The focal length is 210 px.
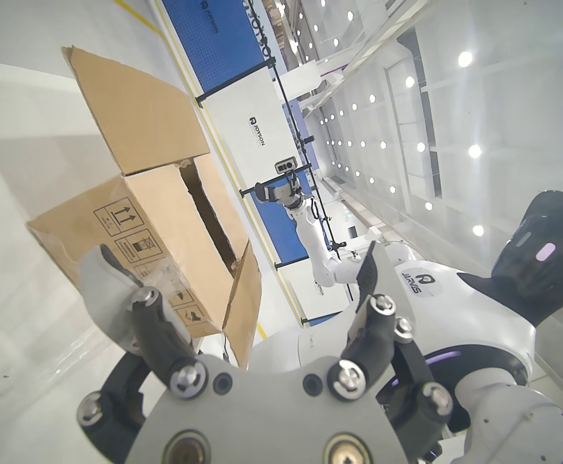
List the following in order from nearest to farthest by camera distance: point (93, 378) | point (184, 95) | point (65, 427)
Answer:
point (65, 427) → point (93, 378) → point (184, 95)

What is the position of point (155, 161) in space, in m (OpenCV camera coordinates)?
(-0.141, -0.092, 0.256)

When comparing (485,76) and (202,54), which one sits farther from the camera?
(485,76)

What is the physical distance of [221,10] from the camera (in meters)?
2.33

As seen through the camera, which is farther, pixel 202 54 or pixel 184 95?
pixel 202 54

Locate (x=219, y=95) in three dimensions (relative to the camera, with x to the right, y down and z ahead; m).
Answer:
(-0.660, -1.866, 2.734)

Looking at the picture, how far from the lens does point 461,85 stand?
3.83 metres

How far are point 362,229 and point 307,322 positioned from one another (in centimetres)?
455.9

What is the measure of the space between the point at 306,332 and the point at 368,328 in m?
0.56

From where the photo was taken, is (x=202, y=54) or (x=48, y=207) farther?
(x=202, y=54)

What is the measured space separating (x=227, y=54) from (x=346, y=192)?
6.23 meters

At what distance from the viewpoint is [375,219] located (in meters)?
7.27

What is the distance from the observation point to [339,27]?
547.9 centimetres

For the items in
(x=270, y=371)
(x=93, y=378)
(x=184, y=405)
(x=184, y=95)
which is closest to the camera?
(x=184, y=405)

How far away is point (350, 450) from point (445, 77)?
6.37 metres

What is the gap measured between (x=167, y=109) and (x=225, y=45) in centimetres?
309.1

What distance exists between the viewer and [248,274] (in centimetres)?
47.3

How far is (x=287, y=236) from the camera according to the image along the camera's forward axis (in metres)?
3.51

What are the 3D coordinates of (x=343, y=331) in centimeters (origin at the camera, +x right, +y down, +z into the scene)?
(18.0, 23.3, 50.4)

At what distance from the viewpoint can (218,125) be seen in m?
2.91

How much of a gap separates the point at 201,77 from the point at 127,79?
3171 mm

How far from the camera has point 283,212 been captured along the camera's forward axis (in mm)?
3333

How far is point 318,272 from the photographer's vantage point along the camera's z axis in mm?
841
